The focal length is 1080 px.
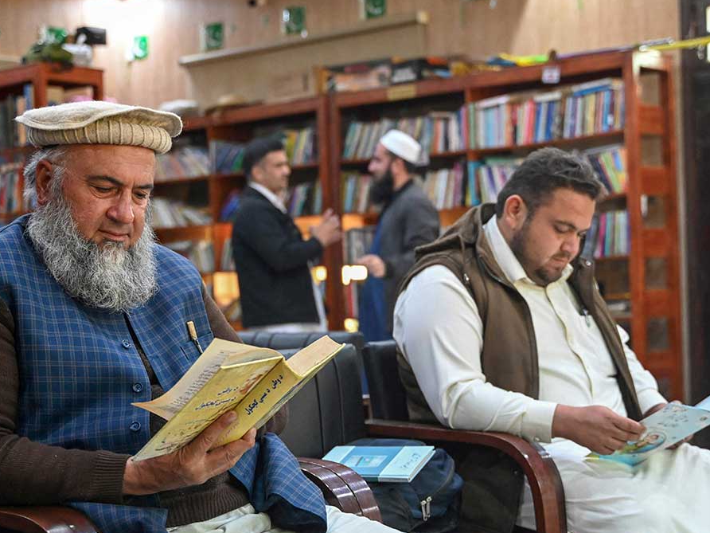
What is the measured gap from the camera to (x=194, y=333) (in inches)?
84.2

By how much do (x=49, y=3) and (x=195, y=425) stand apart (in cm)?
837

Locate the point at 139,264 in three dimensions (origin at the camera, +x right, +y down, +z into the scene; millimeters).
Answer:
(-417, -5, 2079)

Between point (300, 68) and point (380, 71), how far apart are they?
130 centimetres

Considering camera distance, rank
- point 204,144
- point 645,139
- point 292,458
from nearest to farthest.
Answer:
point 292,458 < point 645,139 < point 204,144

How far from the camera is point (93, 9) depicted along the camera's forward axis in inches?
375

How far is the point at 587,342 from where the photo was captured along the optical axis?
2.97m

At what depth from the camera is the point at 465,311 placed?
2.76 meters

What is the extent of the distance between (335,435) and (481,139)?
4.16 m

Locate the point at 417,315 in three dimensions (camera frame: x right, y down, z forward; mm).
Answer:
(160, 127, 2778)

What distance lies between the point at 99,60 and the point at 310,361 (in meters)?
8.47

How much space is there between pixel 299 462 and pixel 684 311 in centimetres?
456

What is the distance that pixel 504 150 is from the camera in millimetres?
6738

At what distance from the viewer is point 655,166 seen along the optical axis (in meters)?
6.25

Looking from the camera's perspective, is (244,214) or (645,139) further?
(645,139)

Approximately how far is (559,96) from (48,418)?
4.89 metres

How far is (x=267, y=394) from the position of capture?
1.72 meters

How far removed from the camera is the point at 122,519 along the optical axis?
1.81 meters

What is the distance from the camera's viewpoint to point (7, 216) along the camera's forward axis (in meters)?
7.30

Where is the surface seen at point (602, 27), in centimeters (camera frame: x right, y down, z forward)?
(154, -149, 678)

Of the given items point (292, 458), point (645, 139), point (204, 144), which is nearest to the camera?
point (292, 458)

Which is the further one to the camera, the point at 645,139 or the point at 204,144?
the point at 204,144

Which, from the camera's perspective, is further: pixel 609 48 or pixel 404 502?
pixel 609 48
